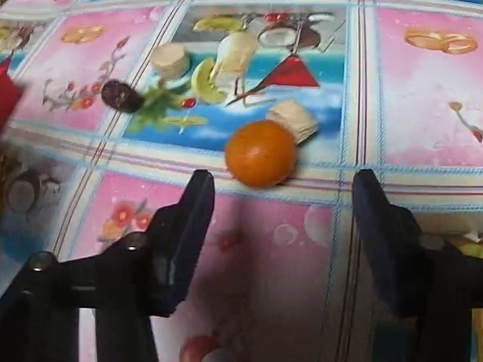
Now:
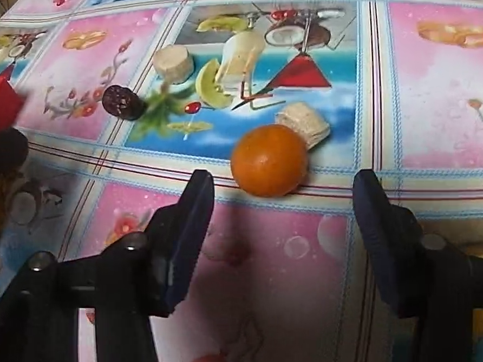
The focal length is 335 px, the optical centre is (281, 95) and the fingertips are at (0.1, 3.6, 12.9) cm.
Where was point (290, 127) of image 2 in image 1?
[280, 122]
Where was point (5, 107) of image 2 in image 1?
[3, 98]
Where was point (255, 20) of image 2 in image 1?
[250, 21]
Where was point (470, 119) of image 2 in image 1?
[451, 120]
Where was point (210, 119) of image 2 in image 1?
[205, 114]
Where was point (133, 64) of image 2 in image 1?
[131, 60]
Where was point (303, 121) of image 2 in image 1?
[293, 118]
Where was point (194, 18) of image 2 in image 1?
[191, 17]
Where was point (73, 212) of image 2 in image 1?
[72, 200]
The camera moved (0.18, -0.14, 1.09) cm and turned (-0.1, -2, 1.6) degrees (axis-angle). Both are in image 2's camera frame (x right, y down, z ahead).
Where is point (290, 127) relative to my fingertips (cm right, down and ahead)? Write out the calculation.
Match in image 1: (280, 122)
Lens distortion: small
Corrected for the turn = (280, 122) rotated by (0.1, 2, -1.6) degrees = (292, 121)
Parallax in y = 121 - 127 = -6 px, too small to triangulate
Depth by eye ≈ 14.3 cm
Right of the camera = (x - centre x) · depth / focal length = (290 - 281) · 14.3 / 335 = 0.4 cm
Down from the camera = (y - centre y) · depth / focal length = (127 - 95) · 14.3 / 335 = 1.4 cm
Offset = (right, down, depth) - fingertips = (0.4, 1.4, 14.3) - (0.1, 3.6, 12.9) = (0.3, -2.2, 1.4) cm
Is that point where the fingertips would close? no
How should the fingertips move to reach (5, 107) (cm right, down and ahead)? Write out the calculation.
Match in image 1: (3, 98)
Lens distortion: large, but it mostly cancels out here
Corrected for the turn = (3, 98) rotated by (0.1, 2, -1.6) degrees = (22, 105)
Parallax in x = 22 - 5 = 17 px
Pixels from centre = 22 - 281 = -259 px
Depth = (focal length · move right - pixels from centre · move ahead) / parallax = (335 · 0.18 - (-259) · 1.09) / 17 = (60.3 - (-282.31)) / 17 = 342.61 / 17 = 20.2 cm
Right of the camera ≈ -22.3 cm
Down from the camera ≈ 0.9 cm
Offset = (right, down, depth) - fingertips = (-22.3, 0.9, 20.2) - (0.1, 3.6, 12.9) = (-22.4, -2.7, 7.3) cm
Is that point where the fingertips would close? no
